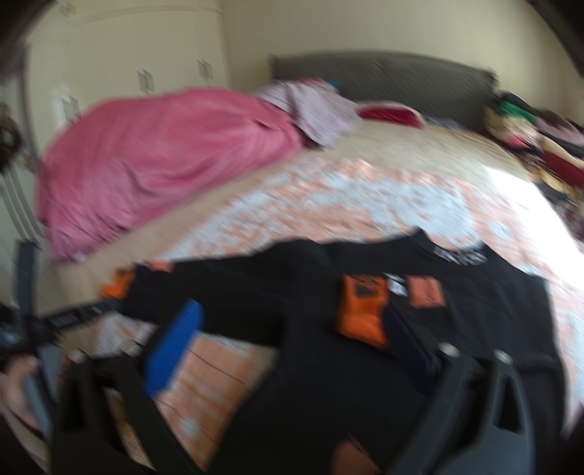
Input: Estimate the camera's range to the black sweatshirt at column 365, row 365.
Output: around 7 inches
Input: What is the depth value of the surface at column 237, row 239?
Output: around 15 inches
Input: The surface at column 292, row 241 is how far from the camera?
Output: around 12 inches
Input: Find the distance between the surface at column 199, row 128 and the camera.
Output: around 20 inches
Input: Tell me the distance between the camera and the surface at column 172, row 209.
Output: around 21 inches
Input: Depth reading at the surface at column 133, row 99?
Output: around 17 inches
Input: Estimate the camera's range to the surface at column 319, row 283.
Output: around 11 inches
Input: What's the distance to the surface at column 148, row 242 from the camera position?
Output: around 17 inches
